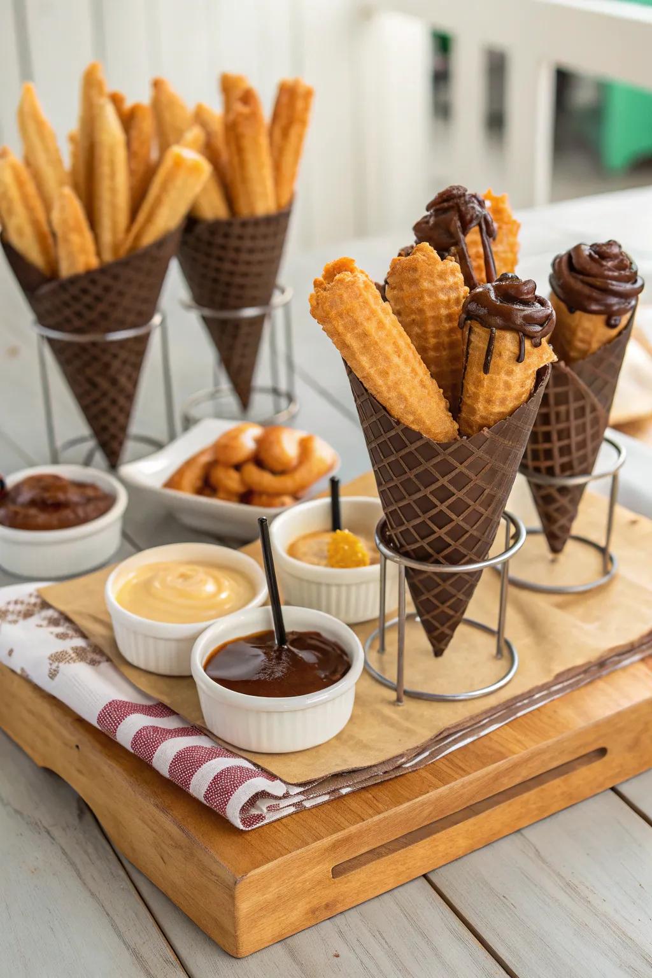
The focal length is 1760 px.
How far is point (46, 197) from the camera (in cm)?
108.1
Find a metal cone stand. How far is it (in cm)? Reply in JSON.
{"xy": [472, 623], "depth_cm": 88.9}
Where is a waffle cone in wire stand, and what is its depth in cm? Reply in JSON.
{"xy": [572, 432], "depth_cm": 87.8}
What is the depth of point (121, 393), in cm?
112.8
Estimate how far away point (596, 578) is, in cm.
93.2
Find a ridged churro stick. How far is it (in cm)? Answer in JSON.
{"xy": [378, 350], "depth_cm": 73.4}
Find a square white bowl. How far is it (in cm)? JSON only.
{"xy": [202, 505], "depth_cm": 101.4}
